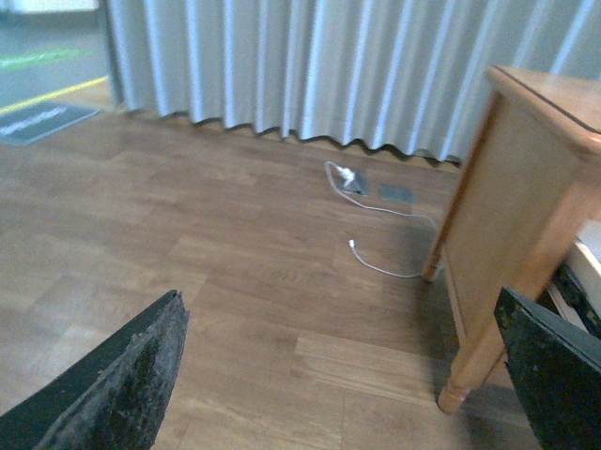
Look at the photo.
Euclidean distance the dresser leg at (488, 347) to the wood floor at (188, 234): 78.3 centimetres
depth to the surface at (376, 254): 106.5 centimetres
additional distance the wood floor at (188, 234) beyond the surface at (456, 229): 22.1 centimetres
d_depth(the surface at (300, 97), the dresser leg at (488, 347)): 105.4 centimetres
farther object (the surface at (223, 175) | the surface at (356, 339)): The surface at (223, 175)
